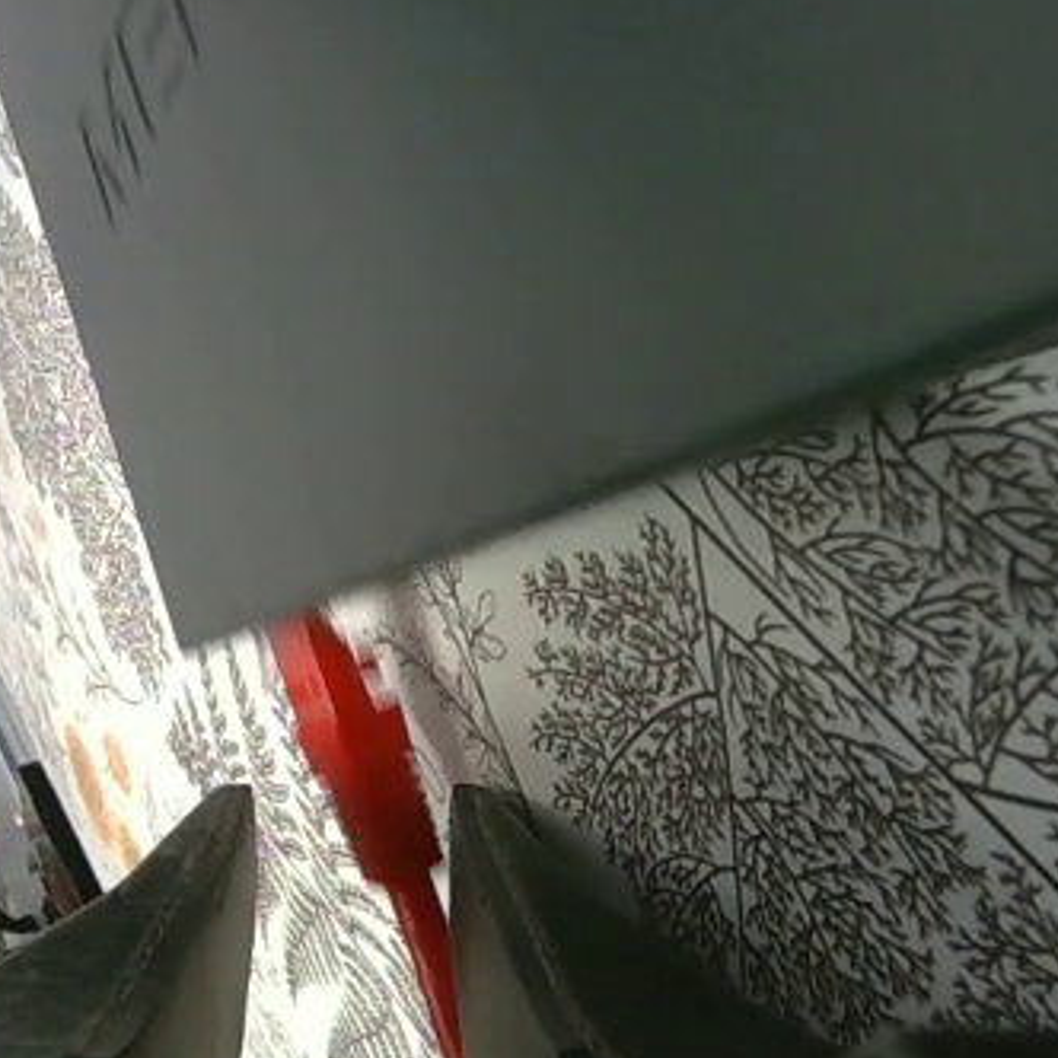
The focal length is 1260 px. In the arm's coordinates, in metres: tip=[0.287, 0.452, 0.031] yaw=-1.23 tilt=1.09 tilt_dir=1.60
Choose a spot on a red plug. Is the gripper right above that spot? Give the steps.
Red plug: pixel (352, 724)
Spot straight below the gripper: (452, 776)
Error right in the image ~ -0.010 m
Error up in the image ~ 0.004 m
Image right, in the arm's axes = (cos(yaw), sin(yaw)) = (cos(-1.23), sin(-1.23)) = (0.334, -0.942)
Image up, in the arm's axes = (-sin(yaw), cos(yaw)) = (0.942, 0.334)
Move = error right * image right + error up * image up = -0.010 * (0.334, -0.942) + 0.004 * (0.942, 0.334) = (0.000, 0.011) m
Target = tip + move = (0.287, 0.452) + (0.000, 0.011) = (0.287, 0.463) m
Length of the move = sqrt(0.000**2 + 0.011**2) = 0.011 m
Lined up (within 0.02 m)? 0.011 < 0.02, so yes
